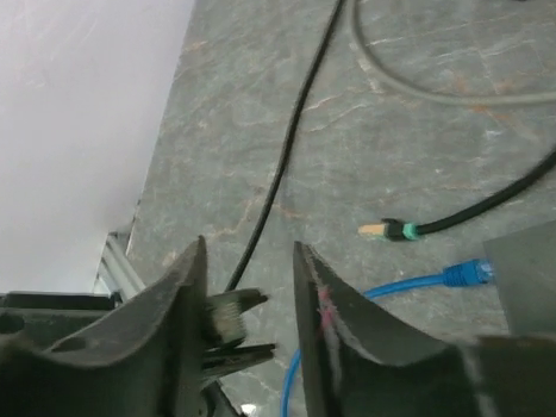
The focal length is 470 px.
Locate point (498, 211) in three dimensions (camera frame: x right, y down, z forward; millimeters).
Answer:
(124, 1, 266)

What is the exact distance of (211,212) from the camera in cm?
51.6

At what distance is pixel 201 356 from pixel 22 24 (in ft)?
2.156

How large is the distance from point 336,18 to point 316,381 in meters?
0.371

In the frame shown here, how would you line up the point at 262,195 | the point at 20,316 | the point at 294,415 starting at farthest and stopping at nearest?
the point at 262,195 → the point at 294,415 → the point at 20,316

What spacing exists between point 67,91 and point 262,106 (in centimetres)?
35.4

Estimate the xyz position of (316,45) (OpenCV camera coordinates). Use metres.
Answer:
(0.034, -0.146, 0.413)

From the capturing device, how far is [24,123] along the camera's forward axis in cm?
64.0

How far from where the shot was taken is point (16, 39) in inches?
23.62

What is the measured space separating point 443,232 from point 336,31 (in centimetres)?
20.2

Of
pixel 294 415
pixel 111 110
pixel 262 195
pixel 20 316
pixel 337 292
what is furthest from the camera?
pixel 111 110

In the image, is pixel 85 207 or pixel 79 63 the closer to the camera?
pixel 79 63

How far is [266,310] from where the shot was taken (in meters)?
0.416

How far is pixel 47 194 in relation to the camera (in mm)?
691

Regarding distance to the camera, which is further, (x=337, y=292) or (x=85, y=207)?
(x=85, y=207)

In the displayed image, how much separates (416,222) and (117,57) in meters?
0.551

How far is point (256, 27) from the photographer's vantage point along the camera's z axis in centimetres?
49.6

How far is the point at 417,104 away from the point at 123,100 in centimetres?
51.9

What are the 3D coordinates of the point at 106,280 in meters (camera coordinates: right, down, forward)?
(-0.278, 0.117, 0.747)

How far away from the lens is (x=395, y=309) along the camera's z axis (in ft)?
1.019

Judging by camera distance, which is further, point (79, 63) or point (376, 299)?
point (79, 63)

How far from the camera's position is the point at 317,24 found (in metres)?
0.415

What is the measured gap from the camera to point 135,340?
75 mm
